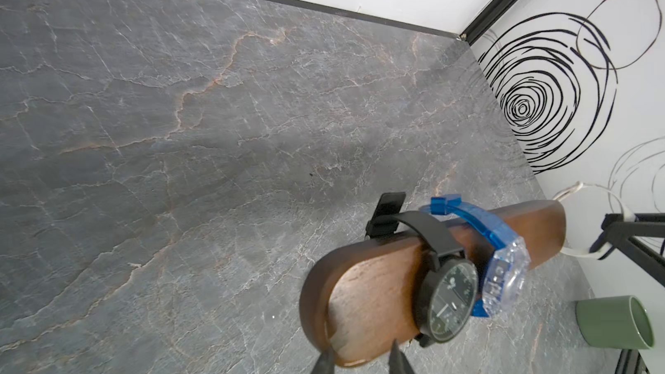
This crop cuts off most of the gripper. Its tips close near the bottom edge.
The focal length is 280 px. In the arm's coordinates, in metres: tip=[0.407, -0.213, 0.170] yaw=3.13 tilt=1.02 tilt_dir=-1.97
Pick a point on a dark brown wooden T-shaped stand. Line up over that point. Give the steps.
Dark brown wooden T-shaped stand: pixel (361, 283)
Spot straight below the gripper: (252, 354)
Offset right in the image ≈ 0.006 m
Offset up in the image ≈ 0.027 m
Image right, in the arm's axes = (cos(yaw), sin(yaw)) = (cos(3.13), sin(3.13)) = (-1.000, 0.012)
Image up, in the arm's axes = (-sin(yaw), cos(yaw)) = (-0.012, -1.000)
Move = offset right * image right + offset up * image up = 0.006 * (-1.000, 0.012) + 0.027 * (-0.012, -1.000) = (-0.006, -0.027) m
New position = tip + move = (0.407, -0.213) + (-0.006, -0.027) = (0.401, -0.240) m
Distance to move = sqrt((-0.006)^2 + (-0.027)^2) = 0.028 m
Lined up before moving (within 0.02 m)? 0.028 >= 0.02, so no
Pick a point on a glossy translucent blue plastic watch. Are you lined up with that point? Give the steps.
Glossy translucent blue plastic watch: pixel (507, 266)
Spot straight below the gripper: (252, 354)
Offset right in the image ≈ 0.088 m
Offset up in the image ≈ 0.041 m
Image right, in the arm's axes = (cos(yaw), sin(yaw)) = (cos(3.13), sin(3.13)) = (-1.000, 0.012)
Image up, in the arm's axes = (-sin(yaw), cos(yaw)) = (-0.012, -1.000)
Move = offset right * image right + offset up * image up = 0.088 * (-1.000, 0.012) + 0.041 * (-0.012, -1.000) = (-0.088, -0.040) m
New position = tip + move = (0.407, -0.213) + (-0.088, -0.040) = (0.319, -0.253) m
Distance to move = sqrt((-0.088)^2 + (-0.040)^2) = 0.097 m
Lined up (within 0.02 m)? 0.097 >= 0.02, so no
